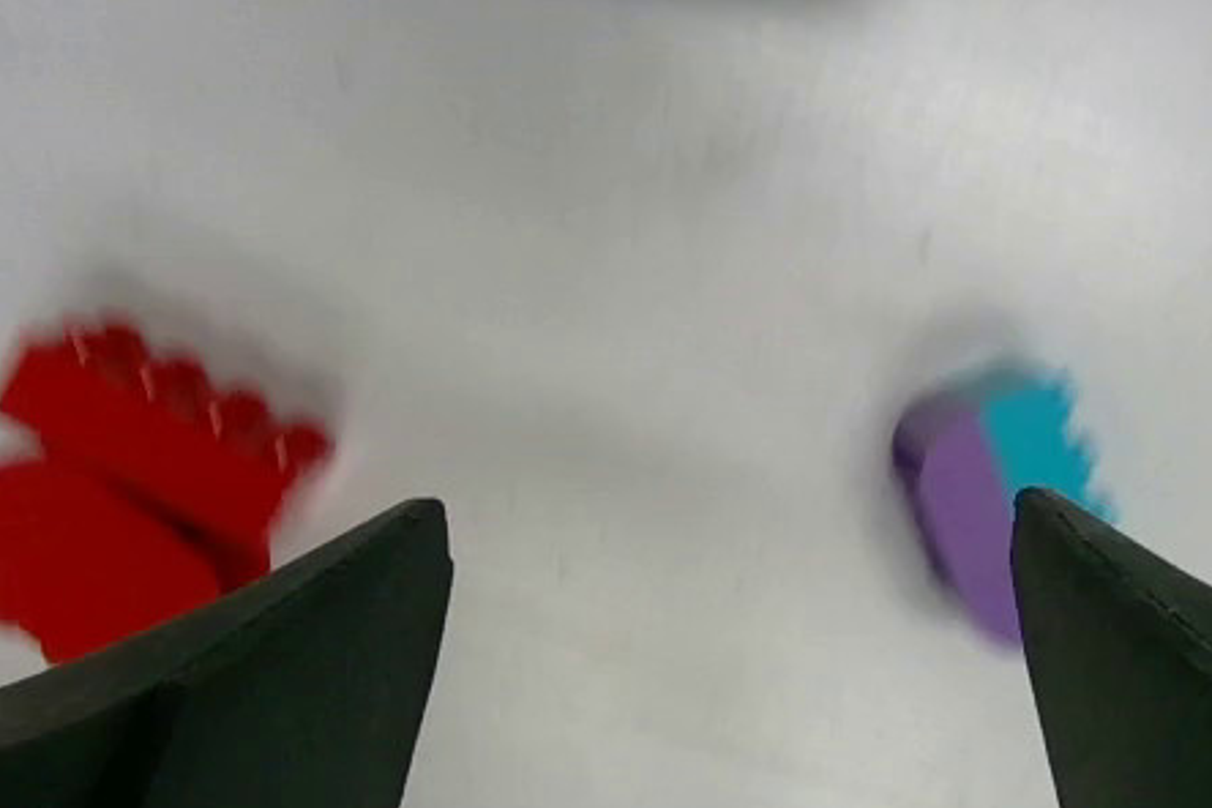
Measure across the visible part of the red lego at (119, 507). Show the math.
True size ≈ 7.1 cm
Edge pixels: (45, 656), (194, 358)
Size in the image = √((194 − 45)² + (656 − 358)²) = 333 px
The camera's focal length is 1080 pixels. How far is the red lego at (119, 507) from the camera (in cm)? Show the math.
Depth = focal length × true size / size in the image = 1080 × 7.1 / 333 = 23.0 cm
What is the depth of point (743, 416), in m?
0.273
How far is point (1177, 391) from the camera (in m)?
0.284
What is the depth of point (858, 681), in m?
0.286
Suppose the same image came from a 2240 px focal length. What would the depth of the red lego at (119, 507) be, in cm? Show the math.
Depth = focal length × true size / size in the image = 2240 × 7.1 / 333 = 47.8 cm
